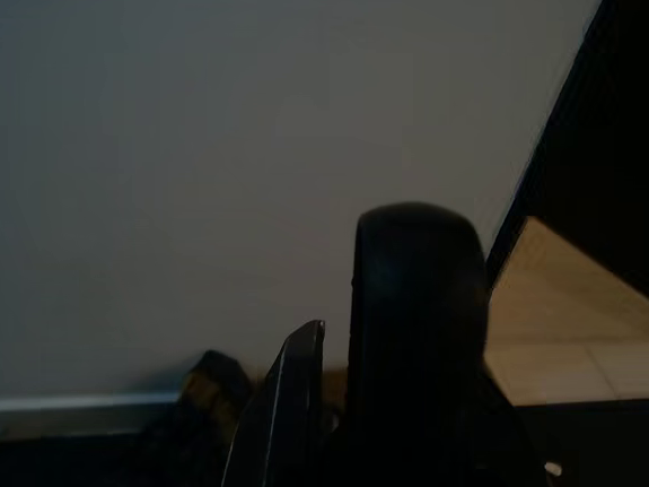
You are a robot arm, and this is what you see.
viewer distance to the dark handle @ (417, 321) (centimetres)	6.3
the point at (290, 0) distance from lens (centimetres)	33.3
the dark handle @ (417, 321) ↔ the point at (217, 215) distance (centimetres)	40.2
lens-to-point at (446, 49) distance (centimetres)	37.2
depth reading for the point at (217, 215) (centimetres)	44.5
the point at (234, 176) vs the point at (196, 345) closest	point at (234, 176)
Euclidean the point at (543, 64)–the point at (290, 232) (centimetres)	27.9
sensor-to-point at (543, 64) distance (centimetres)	39.4
